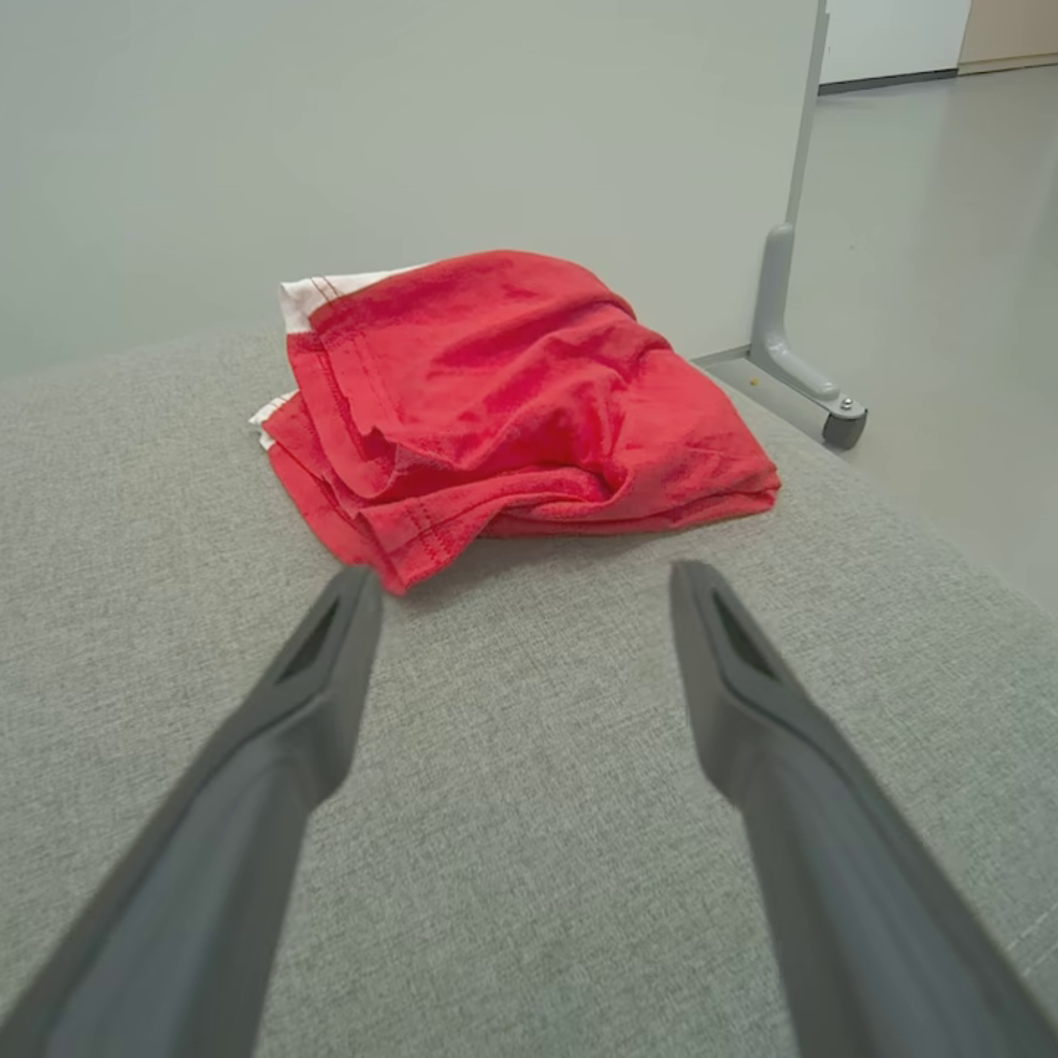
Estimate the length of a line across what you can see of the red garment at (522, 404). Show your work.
Actual size ≈ 18.4 cm
Edges: (271, 461), (691, 366)
Size in the image = √((691 - 271)² + (461 - 366)²) = 431 px
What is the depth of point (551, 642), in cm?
23.2
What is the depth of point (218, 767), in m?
0.072
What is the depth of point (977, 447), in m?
1.021
